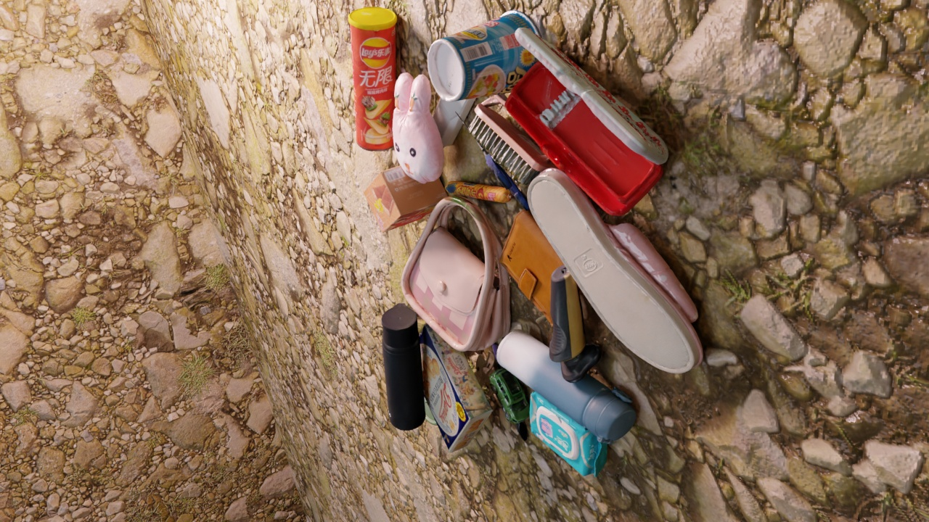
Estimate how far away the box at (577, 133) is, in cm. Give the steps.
Edges: (514, 34), (662, 170)
Actual size across the line of sight ≈ 20.8 cm
Size in the image = √((662 - 514)² + (170 - 34)²) = 201 px
Focal length ≈ 670 px
Depth = focal length · actual size / size in the image = 670 · 20.8 / 201 = 69.3 cm
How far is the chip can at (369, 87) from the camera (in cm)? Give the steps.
Edges: (372, 7), (372, 150)
Actual size across the line of sight ≈ 22.6 cm
Size in the image = 150 - 7 = 143 px
Depth = focal length · actual size / size in the image = 670 · 22.6 / 143 = 105.9 cm
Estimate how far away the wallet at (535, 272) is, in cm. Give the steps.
Edges: (520, 210), (550, 320)
Actual size across the line of sight ≈ 15.4 cm
Size in the image = √((550 - 520)² + (320 - 210)²) = 114 px
Depth = focal length · actual size / size in the image = 670 · 15.4 / 114 = 90.5 cm
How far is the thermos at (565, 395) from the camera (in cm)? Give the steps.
Edges: (503, 337), (628, 431)
Actual size across the line of sight ≈ 21.5 cm
Size in the image = √((628 - 503)² + (431 - 337)²) = 156 px
Depth = focal length · actual size / size in the image = 670 · 21.5 / 156 = 92.3 cm
